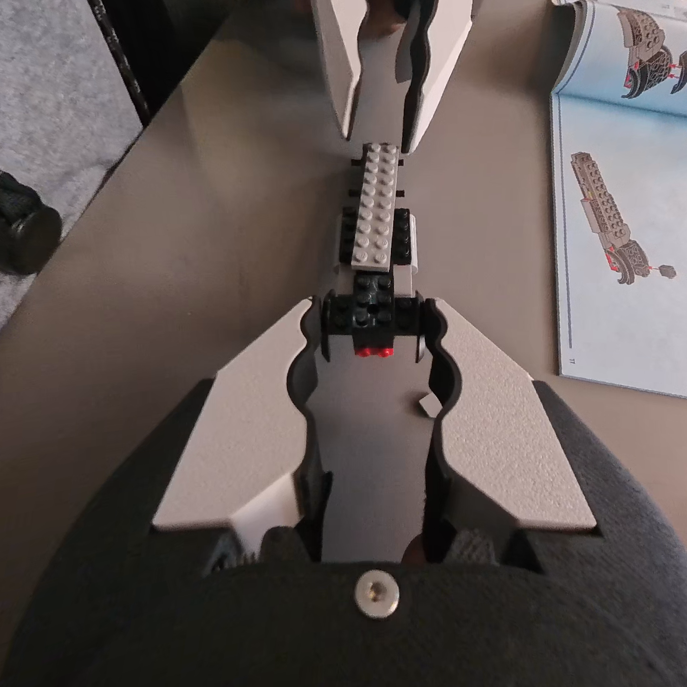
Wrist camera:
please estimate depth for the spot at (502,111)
About 22.8 cm.
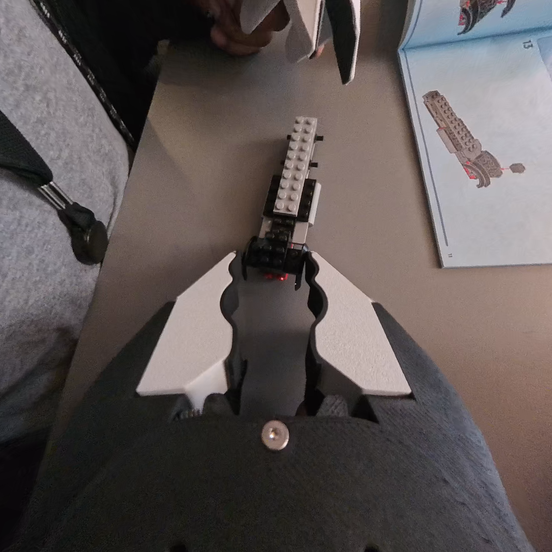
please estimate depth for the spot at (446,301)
About 14.5 cm.
